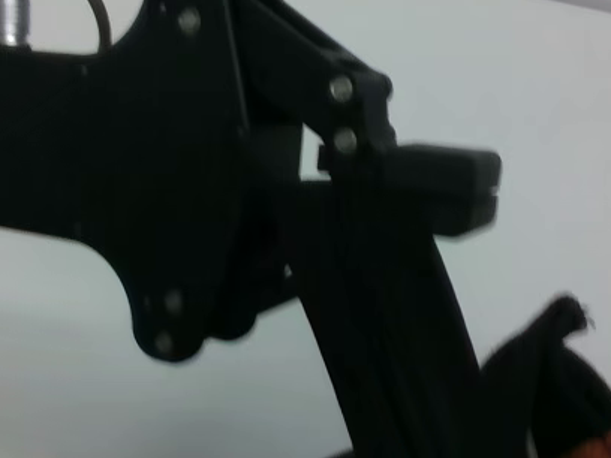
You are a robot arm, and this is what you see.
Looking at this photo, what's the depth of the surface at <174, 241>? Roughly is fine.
18 cm
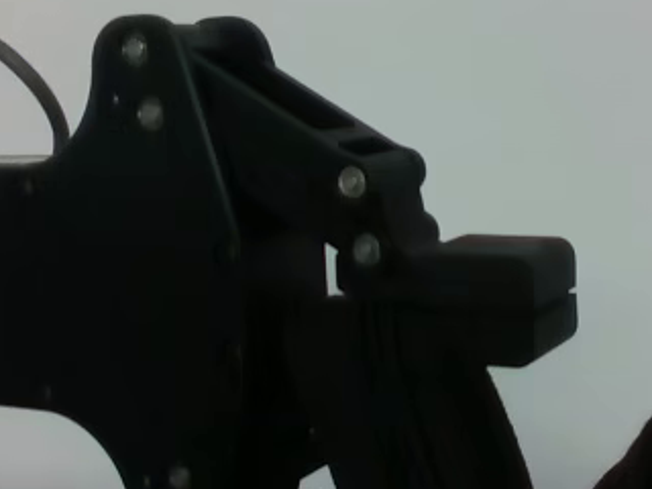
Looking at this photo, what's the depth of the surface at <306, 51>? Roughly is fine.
59 cm
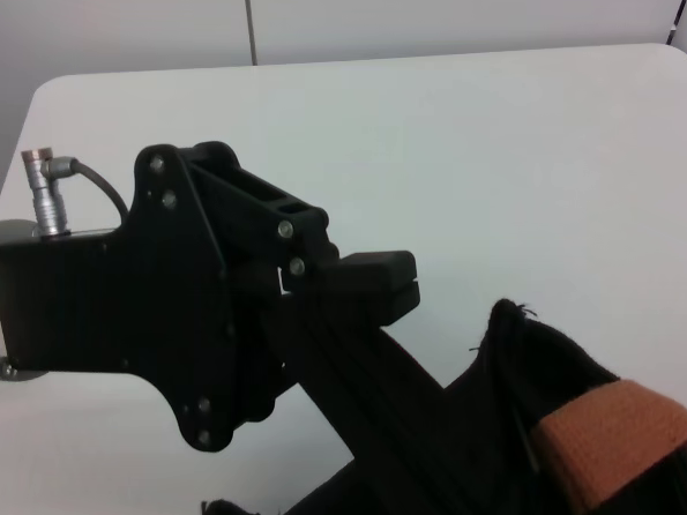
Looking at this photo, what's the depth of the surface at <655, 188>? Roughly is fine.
54 cm
